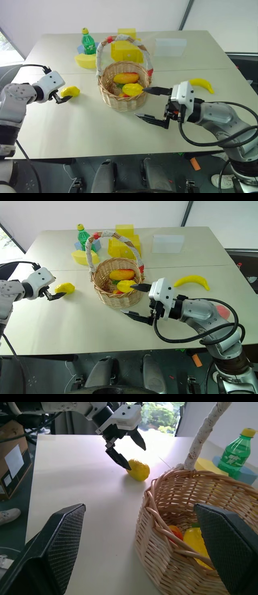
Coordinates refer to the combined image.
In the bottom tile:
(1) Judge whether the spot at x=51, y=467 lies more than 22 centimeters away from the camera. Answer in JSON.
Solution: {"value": true}
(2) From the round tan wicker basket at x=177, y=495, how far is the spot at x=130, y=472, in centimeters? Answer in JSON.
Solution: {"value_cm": 16.0}
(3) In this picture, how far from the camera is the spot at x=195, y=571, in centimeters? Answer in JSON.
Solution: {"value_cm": 15.1}
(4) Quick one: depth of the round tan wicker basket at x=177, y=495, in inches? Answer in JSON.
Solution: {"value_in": 11.6}
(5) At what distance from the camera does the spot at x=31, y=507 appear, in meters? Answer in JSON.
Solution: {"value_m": 0.309}
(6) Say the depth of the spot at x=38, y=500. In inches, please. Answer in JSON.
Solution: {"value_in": 12.8}
